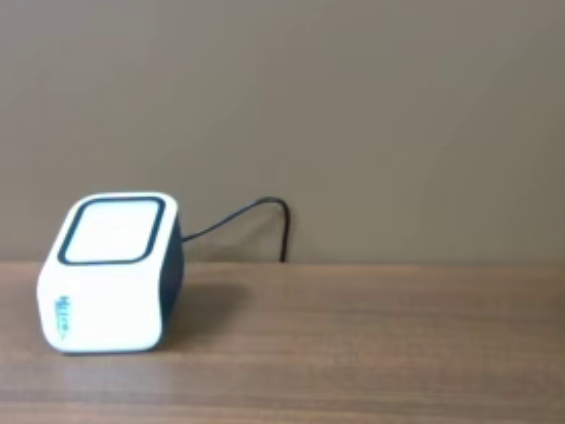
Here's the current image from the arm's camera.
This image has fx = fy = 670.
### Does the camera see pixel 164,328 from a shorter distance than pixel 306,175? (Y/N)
Y.

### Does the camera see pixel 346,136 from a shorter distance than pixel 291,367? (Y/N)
N.

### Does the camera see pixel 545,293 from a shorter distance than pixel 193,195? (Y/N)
Y.

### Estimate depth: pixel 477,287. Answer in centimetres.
About 56.2 centimeters.

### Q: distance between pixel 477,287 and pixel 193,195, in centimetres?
About 28.1 centimeters.

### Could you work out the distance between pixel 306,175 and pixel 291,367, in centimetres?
About 20.9 centimeters.

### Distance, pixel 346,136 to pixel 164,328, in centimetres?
About 23.2 centimeters.

